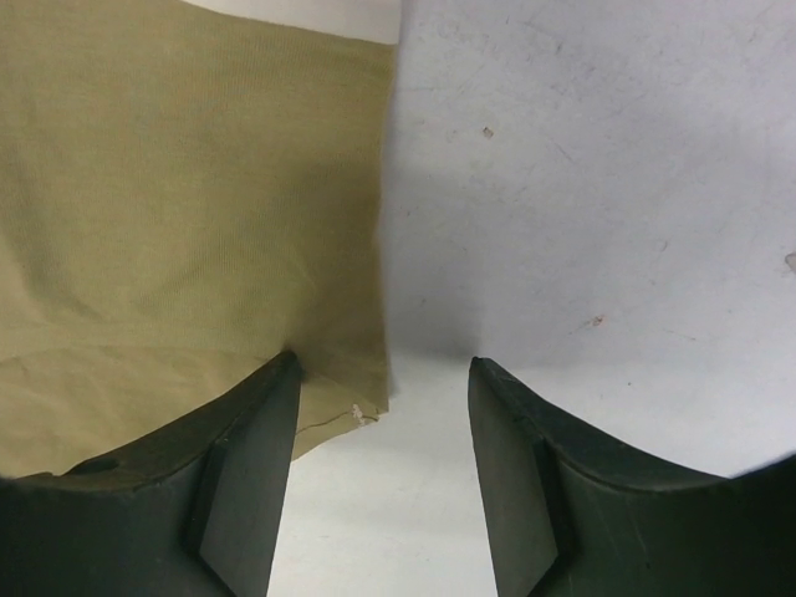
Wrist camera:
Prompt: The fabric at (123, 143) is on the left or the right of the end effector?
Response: Going by the photo, left.

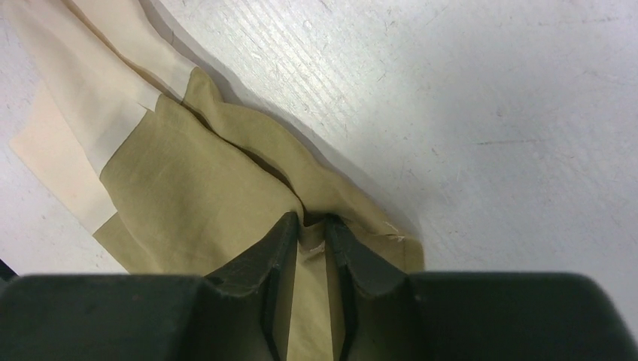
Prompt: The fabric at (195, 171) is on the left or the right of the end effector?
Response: Going by the photo, left.

